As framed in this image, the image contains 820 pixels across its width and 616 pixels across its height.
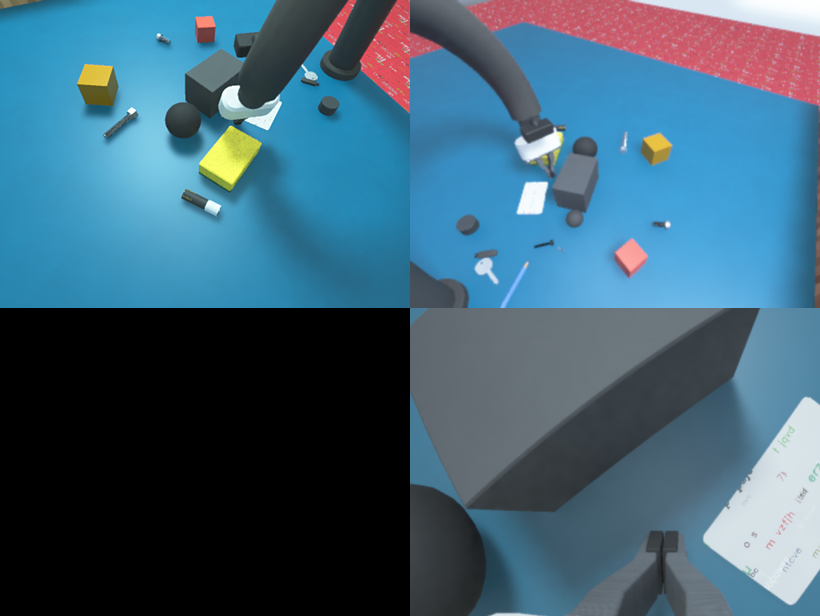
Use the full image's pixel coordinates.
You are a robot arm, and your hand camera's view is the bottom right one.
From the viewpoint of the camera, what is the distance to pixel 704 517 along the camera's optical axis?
0.152m

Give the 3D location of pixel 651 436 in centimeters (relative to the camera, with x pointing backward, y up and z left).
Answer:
(-16.1, 1.2, -1.7)

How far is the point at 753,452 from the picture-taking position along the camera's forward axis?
152 millimetres

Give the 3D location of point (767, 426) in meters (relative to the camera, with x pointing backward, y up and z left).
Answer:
(-0.152, 0.017, -0.069)

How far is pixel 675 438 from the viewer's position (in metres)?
0.159

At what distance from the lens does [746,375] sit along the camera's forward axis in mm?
158

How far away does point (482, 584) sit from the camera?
141 mm

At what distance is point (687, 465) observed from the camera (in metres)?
0.156

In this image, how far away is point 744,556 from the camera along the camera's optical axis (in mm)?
145

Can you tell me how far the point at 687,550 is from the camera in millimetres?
151
